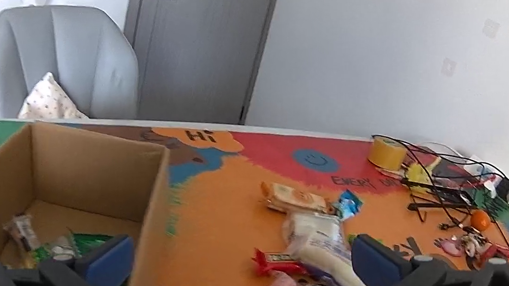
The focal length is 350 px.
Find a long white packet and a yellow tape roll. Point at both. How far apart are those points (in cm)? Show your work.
Long white packet: at (322, 255), depth ≈ 33.5 cm
Yellow tape roll: at (385, 151), depth ≈ 68.1 cm
Gap in the image plane ≈ 24.4 cm
Depth gap = 68.1 − 33.5 = 34.6 cm
Straight-line distance = √(gap in the image plane² + depth gap²) = √(24.4² + 34.6²) = 42.3 cm
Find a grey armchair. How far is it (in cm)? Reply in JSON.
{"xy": [64, 61], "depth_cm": 85.4}
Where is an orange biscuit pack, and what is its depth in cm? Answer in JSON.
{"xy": [295, 195], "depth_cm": 45.7}
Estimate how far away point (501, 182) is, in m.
0.662
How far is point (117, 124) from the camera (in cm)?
58.1
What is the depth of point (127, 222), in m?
0.352
